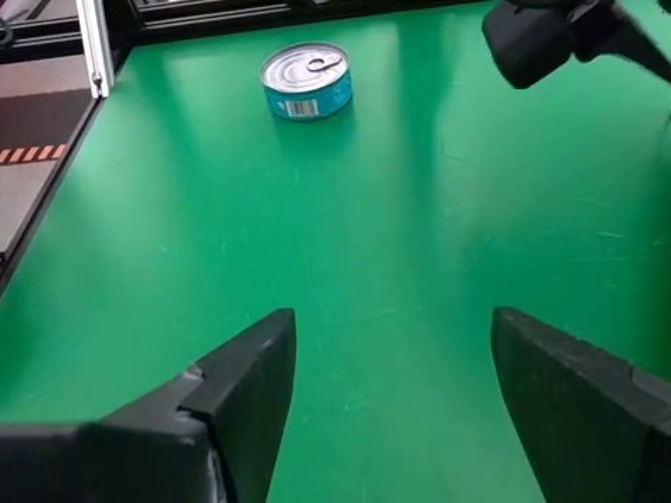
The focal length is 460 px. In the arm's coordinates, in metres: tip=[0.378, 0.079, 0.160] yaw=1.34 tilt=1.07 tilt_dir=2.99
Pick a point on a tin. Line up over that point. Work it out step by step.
Tin: at (305, 71)
Where the gripper would land: (412, 490)
Gap right in the picture ≈ -0.066 m
Gap up in the picture ≈ 0.336 m
Picture right, in the arm's axes = (cos(yaw), sin(yaw)) = (cos(1.34), sin(1.34)) = (0.229, 0.973)
Picture up, in the arm's axes = (-sin(yaw), cos(yaw)) = (-0.973, 0.229)
Move = gap right * picture right + gap up * picture up = -0.066 * (0.229, 0.973) + 0.336 * (-0.973, 0.229) = (-0.342, 0.013) m
New position = tip + move = (0.378, 0.079) + (-0.342, 0.013) = (0.036, 0.092) m
Length of the move = sqrt((-0.342)^2 + 0.013^2) = 0.342 m
Already lined up (within 0.02 m)? 0.342 >= 0.02, so no
